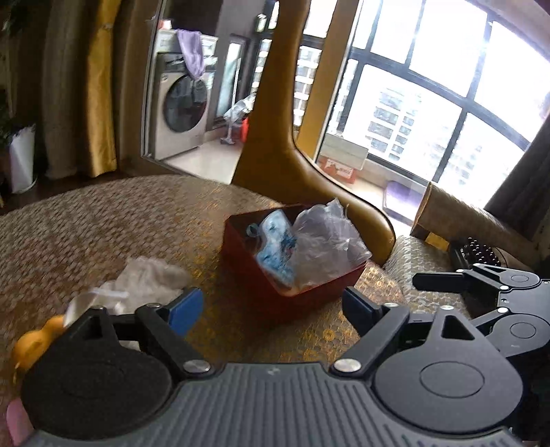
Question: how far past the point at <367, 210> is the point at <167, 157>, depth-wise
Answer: Approximately 1.02m

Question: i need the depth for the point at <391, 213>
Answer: Approximately 1.91m

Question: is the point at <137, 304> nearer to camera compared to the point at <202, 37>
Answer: Yes

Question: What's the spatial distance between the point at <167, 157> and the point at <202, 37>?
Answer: Approximately 1.00m

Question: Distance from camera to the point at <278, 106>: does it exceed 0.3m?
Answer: Yes

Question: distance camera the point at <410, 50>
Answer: Approximately 1.67m

